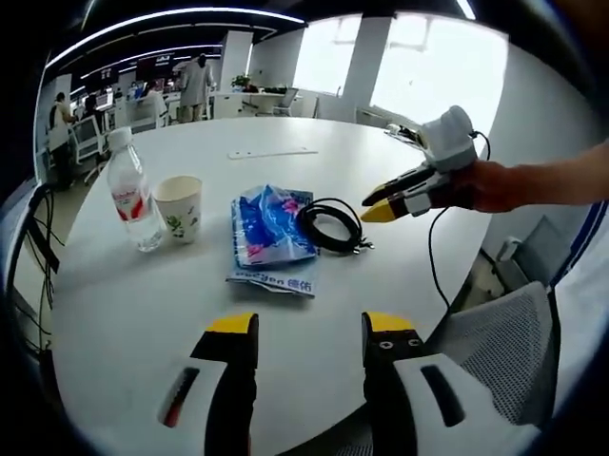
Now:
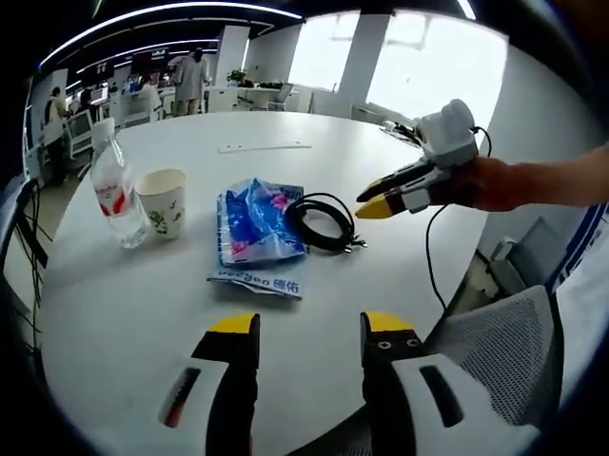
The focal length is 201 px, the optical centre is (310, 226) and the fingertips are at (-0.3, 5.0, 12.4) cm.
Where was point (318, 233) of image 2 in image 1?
[328, 236]
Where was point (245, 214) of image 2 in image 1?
[259, 218]
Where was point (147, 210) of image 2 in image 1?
[165, 215]
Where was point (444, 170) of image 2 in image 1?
[444, 175]
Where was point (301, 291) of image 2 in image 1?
[313, 290]
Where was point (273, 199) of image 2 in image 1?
[284, 204]
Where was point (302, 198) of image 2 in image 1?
[311, 203]
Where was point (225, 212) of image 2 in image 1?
[240, 217]
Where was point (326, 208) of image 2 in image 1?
[335, 212]
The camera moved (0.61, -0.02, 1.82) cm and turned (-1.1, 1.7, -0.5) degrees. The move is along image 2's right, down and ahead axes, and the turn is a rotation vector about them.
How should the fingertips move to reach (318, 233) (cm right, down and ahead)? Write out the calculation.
In image 1: (328, 236)
Lens distortion: small
Without the rotation = (328, 236) rotated by (1.1, -1.7, 0.5) degrees = (322, 232)
Disparity in x = 322 − 318 = 4 px, too small to triangulate
Depth ≈ 27.6 cm
Right of the camera = (x − centre x) × depth ÷ focal length = (318 − 310) × 27.6 ÷ 201 = 1.1 cm
Down from the camera = (y − centre y) × depth ÷ focal length = (233 − 226) × 27.6 ÷ 201 = 1.0 cm
From the fingertips = (right, down, depth) − fingertips = (1.1, 1.0, 27.6) − (-0.3, 5.0, 12.4) = (1.4, -4.0, 15.2) cm
Is that point where the fingertips would close? no
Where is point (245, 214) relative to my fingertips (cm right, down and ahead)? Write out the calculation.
In image 1: (259, 218)
Lens distortion: small
Without the rotation = (259, 218) rotated by (1.1, -1.7, 0.5) degrees = (253, 214)
Disparity in x = 253 − 245 = 8 px, too small to triangulate
Depth ≈ 26.2 cm
Right of the camera ≈ -8.8 cm
Down from the camera ≈ -1.7 cm
From the fingertips = (right, down, depth) − fingertips = (-8.8, -1.7, 26.2) − (-0.3, 5.0, 12.4) = (-8.5, -6.7, 13.8) cm
Is that point where the fingertips would close? no
